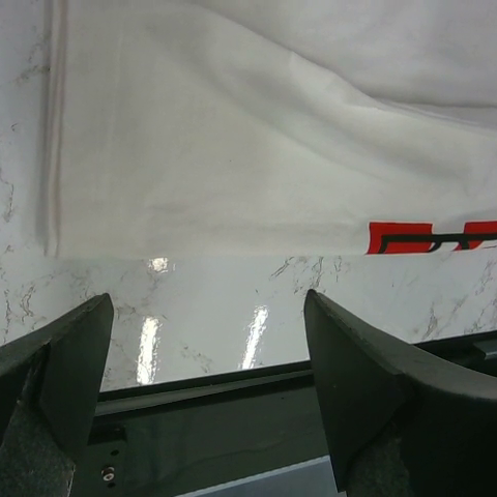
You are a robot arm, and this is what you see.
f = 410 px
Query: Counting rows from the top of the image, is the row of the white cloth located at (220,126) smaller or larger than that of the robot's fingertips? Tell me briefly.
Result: The row number is smaller for the white cloth located at (220,126).
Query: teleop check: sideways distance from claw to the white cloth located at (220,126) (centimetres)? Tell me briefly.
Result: 0.7 cm right.
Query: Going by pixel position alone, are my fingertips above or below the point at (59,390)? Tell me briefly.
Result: The fingertips appear above the point at (59,390) in the picture.
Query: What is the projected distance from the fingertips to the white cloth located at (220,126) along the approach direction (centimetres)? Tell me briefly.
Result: The white cloth located at (220,126) is 12.2 cm ahead.
